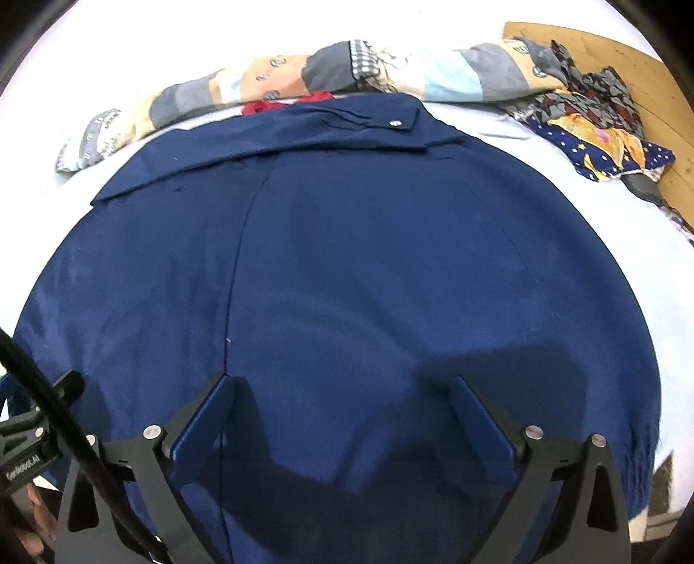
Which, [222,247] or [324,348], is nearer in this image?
[324,348]

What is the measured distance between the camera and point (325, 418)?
0.10m

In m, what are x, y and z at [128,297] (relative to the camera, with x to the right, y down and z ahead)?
(-0.146, -0.001, 0.141)

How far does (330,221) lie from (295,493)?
153 mm

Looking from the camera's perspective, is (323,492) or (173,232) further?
(173,232)

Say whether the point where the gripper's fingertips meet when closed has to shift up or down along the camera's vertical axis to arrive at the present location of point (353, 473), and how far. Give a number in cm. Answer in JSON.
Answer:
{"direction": "down", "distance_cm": 2.9}

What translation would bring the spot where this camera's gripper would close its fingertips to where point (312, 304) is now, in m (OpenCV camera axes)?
(-0.016, -0.034, 0.003)

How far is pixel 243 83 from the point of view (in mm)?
462

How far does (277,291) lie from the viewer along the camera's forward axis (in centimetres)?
13.8

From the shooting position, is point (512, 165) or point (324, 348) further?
point (512, 165)

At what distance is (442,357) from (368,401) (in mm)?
38

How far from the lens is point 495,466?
6.2cm

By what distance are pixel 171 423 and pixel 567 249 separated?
0.23 metres

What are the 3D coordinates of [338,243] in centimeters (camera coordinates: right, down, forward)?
(-0.2, -3.3, 15.8)

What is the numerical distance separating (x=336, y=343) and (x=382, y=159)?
19.0 cm

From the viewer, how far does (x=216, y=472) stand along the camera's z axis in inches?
3.35

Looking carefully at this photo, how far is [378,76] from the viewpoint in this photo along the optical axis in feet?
1.40

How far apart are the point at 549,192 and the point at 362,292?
180 millimetres

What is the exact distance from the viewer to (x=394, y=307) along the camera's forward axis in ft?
0.42

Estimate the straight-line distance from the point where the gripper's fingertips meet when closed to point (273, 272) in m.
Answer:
0.07

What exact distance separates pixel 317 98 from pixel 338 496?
51.9 cm

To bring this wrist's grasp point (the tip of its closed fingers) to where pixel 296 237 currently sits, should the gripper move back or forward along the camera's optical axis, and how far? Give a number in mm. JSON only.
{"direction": "forward", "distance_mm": 34}

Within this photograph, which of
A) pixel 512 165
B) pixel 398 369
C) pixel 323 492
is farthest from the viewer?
pixel 512 165

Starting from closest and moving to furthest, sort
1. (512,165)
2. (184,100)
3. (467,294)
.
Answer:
(467,294)
(512,165)
(184,100)

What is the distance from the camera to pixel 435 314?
0.409ft

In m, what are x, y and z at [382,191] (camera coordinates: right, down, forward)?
(0.031, -0.081, 0.189)

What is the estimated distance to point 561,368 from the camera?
0.10 meters
